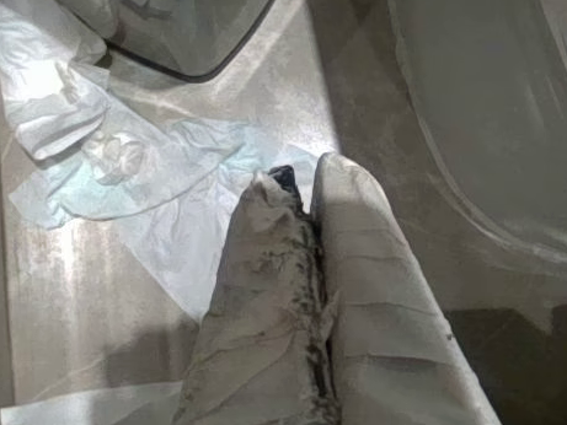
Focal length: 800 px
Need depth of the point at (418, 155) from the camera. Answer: 67.2 cm.
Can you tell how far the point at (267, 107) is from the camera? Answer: The camera is 66.5 cm from the point at (267, 107).
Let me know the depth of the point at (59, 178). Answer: The depth is 63.5 cm.
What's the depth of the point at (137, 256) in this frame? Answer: Close to 64.0 cm.
